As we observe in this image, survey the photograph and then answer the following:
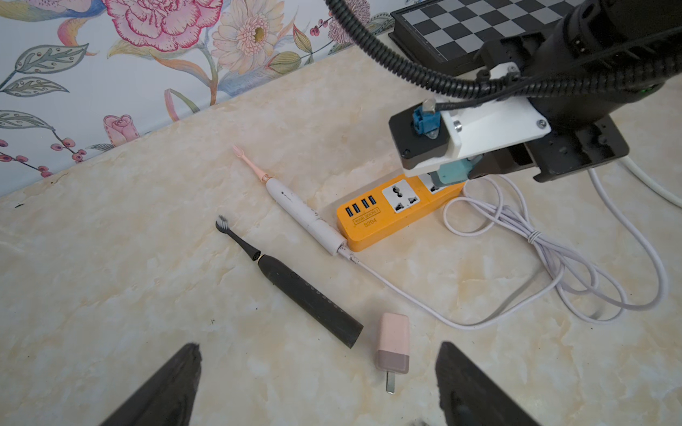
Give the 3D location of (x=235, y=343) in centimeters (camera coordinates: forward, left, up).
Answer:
(29.0, 11.5, -13.1)

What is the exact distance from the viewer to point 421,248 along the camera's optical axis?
1.093 feet

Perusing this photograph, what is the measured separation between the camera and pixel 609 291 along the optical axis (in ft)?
1.02

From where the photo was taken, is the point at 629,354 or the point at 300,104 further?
the point at 300,104

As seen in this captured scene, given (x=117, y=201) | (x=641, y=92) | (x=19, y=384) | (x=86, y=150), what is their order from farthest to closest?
(x=86, y=150)
(x=117, y=201)
(x=19, y=384)
(x=641, y=92)

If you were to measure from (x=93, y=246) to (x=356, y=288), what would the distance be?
0.35 meters

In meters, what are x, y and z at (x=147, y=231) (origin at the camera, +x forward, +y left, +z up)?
(0.350, 0.262, -0.023)

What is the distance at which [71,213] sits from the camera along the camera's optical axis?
365 mm

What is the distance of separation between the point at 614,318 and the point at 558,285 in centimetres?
5.0

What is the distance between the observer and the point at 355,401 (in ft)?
0.88

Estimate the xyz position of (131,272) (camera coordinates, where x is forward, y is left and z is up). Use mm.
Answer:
(325, 264, -69)

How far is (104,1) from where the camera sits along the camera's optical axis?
31.2cm

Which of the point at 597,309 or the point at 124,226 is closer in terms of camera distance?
the point at 597,309

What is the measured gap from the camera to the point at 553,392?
27.0 cm

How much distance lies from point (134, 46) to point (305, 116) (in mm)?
258

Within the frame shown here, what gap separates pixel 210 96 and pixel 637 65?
1.703ft

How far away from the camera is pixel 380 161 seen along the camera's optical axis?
0.39 m

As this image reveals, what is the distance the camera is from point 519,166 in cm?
20.0

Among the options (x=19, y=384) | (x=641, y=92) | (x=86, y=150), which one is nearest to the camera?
(x=641, y=92)

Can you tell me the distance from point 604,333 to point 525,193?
152 mm

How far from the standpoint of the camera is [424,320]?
0.30 m

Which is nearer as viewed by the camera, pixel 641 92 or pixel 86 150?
pixel 641 92

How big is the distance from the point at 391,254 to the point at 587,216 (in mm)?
235
